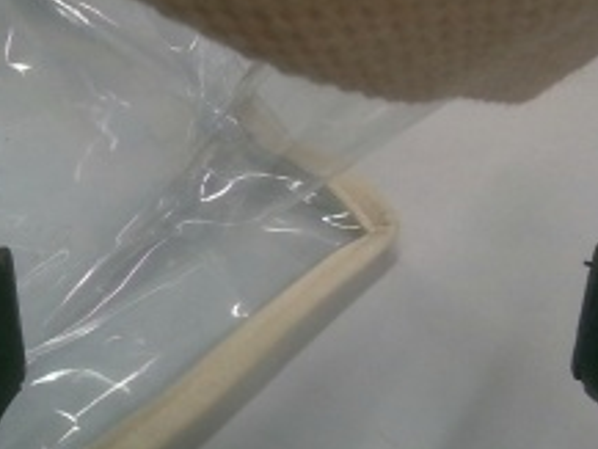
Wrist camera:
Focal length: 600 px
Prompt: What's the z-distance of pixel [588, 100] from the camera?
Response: ~26.9 centimeters

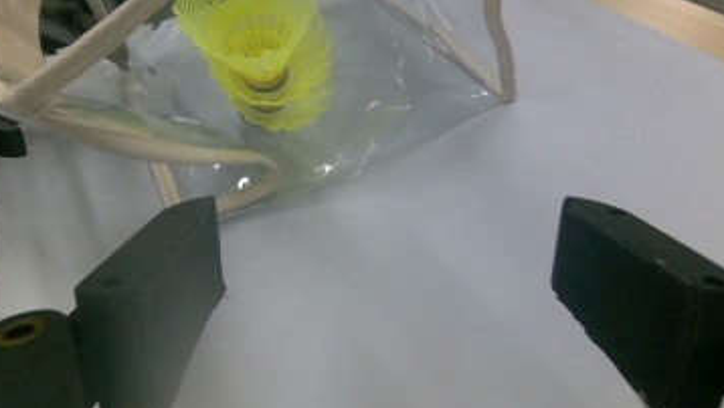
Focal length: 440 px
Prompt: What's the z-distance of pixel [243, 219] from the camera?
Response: ~26.4 centimeters

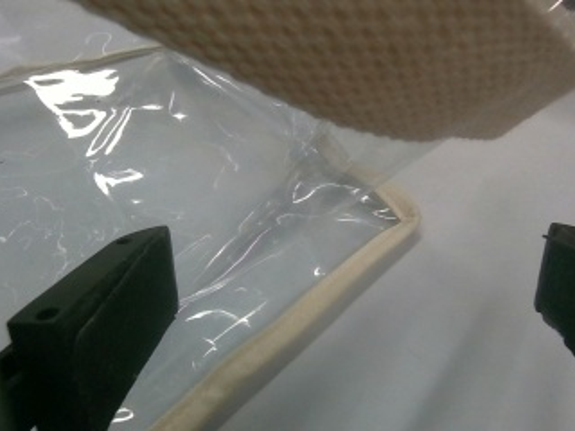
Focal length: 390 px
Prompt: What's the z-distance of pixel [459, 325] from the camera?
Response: ~14.8 centimeters

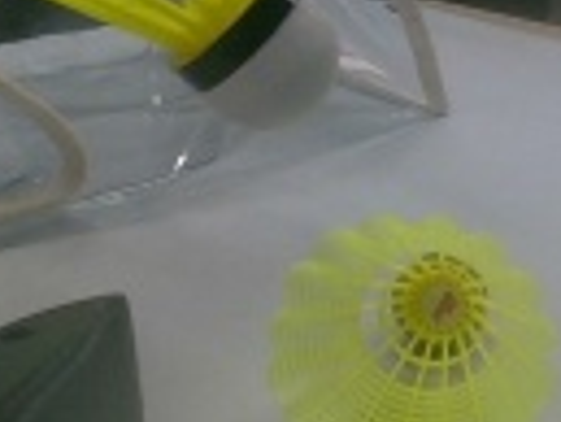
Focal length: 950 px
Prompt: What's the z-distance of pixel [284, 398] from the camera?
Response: ~22.1 centimeters

